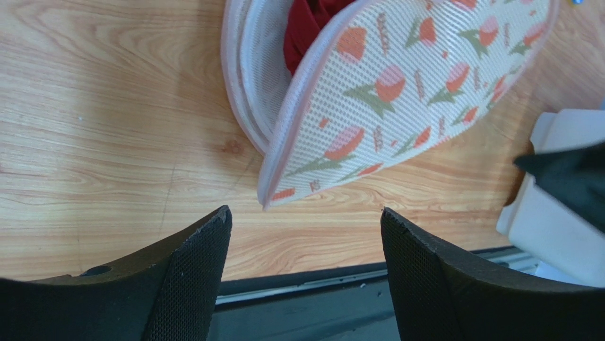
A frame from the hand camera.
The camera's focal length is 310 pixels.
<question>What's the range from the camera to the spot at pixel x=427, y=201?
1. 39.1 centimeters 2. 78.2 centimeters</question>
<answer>1</answer>
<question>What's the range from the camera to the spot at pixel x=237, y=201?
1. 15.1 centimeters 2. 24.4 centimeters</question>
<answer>2</answer>
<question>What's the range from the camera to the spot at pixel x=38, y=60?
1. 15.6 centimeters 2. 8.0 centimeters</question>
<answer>1</answer>
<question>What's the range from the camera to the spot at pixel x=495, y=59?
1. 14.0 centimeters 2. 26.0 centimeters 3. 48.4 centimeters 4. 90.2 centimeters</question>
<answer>2</answer>
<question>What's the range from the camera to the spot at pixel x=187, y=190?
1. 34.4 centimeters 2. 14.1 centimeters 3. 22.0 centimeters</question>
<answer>3</answer>
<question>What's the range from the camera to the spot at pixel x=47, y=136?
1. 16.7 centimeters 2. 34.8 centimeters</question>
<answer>1</answer>
